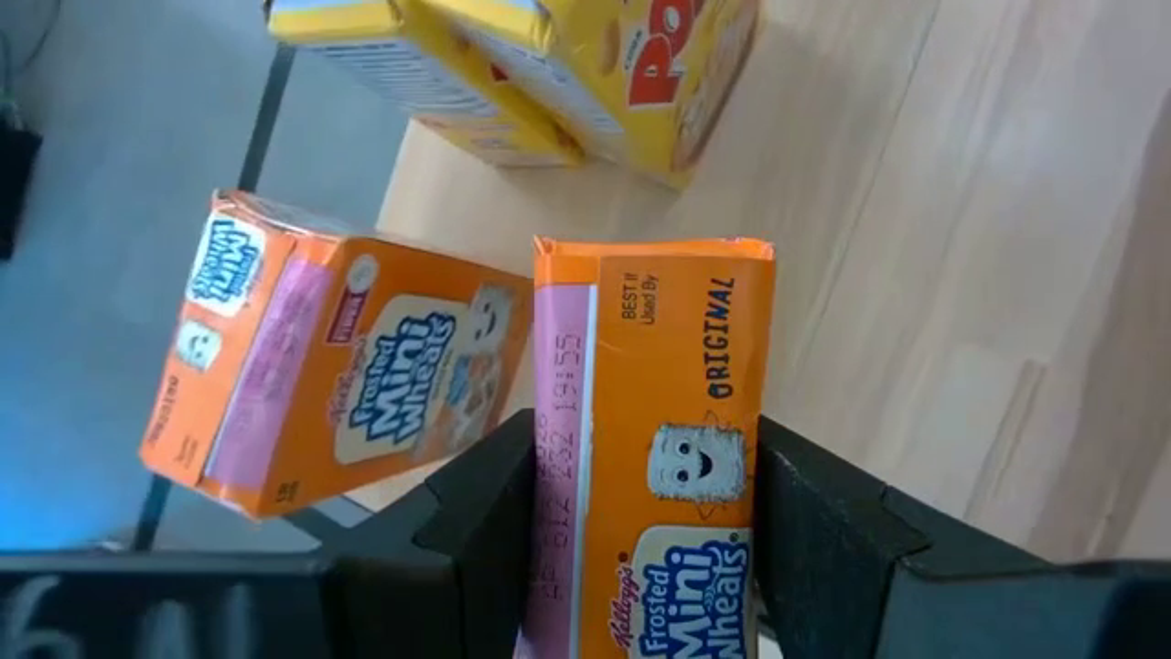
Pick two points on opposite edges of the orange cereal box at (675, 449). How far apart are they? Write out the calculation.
Physical size ≈ 3.2 cm
Opposite edges: (534, 443), (757, 453)
Size in pixels = √((757 − 534)² + (453 − 443)²) = 223 px
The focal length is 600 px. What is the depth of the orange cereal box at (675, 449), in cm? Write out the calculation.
Distance = focal length × physical size / size in pixels = 600 × 3.2 / 223 = 8.6 cm
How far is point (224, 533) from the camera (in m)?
1.704
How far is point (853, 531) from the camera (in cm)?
6.6
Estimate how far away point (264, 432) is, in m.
0.134
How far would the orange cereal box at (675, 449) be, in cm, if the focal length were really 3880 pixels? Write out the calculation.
Distance = focal length × physical size / size in pixels = 3880 × 3.2 / 223 = 55.7 cm
